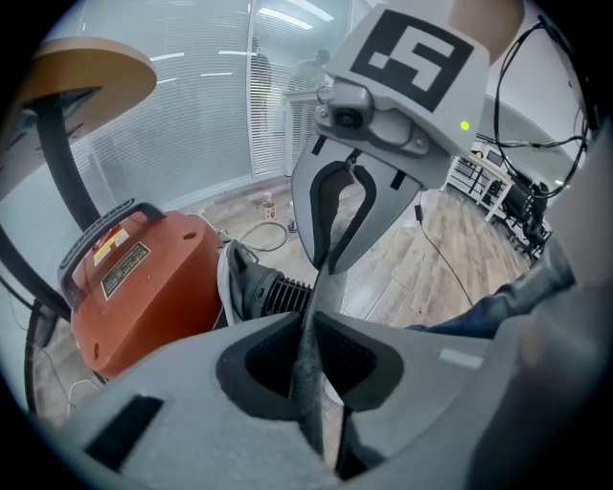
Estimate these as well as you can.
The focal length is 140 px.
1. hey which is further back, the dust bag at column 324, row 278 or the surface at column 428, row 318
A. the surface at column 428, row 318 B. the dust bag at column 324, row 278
A
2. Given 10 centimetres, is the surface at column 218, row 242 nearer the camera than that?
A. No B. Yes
A
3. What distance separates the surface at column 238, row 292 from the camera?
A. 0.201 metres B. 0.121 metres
B
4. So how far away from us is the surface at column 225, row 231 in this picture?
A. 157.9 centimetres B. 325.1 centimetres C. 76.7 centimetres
C
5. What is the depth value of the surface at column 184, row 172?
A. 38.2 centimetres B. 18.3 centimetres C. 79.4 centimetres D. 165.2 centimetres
C
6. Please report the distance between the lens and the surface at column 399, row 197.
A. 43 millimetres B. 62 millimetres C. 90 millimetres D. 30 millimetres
C
